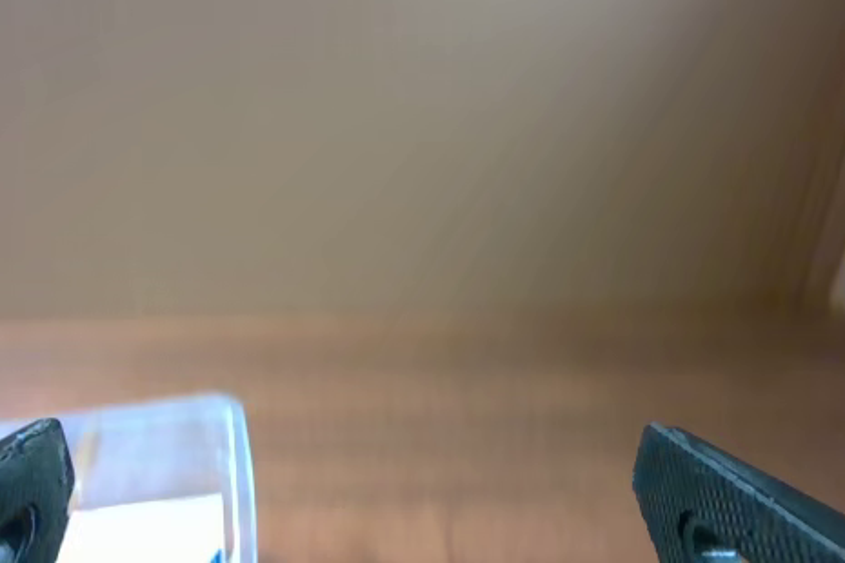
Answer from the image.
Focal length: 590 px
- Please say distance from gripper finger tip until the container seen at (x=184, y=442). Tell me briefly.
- It's 10.9 in.
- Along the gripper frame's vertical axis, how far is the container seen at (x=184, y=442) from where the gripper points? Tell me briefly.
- Move 6.9 in down.
